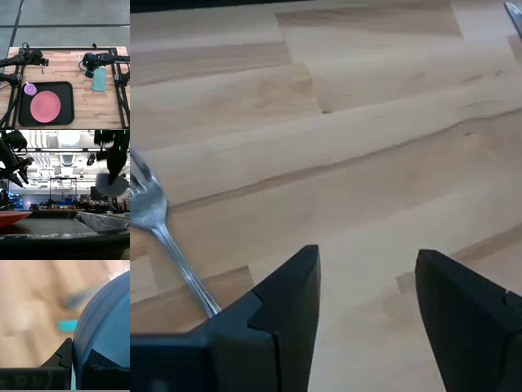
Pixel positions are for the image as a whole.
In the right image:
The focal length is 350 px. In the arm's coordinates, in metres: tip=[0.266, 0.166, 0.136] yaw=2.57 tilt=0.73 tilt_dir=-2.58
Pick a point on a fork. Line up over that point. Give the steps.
Fork: at (143, 212)
Where the gripper would land: (278, 287)
Gap right in the image ≈ -0.087 m
Gap up in the image ≈ 0.043 m
Image right, in the arm's axes = (cos(yaw), sin(yaw)) = (cos(2.57), sin(2.57)) = (-0.841, 0.541)
Image up, in the arm's axes = (-sin(yaw), cos(yaw)) = (-0.541, -0.841)
Move = gap right × image right + gap up × image up = -0.087 × (-0.841, 0.541) + 0.043 × (-0.541, -0.841) = (0.050, -0.083) m
Target = tip + move = (0.266, 0.166) + (0.050, -0.083) = (0.316, 0.083) m
Distance to move = √(0.050² + (-0.083)²) = 0.097 m
Lined up already (within 0.02 m)? 0.097 ≥ 0.02, so no
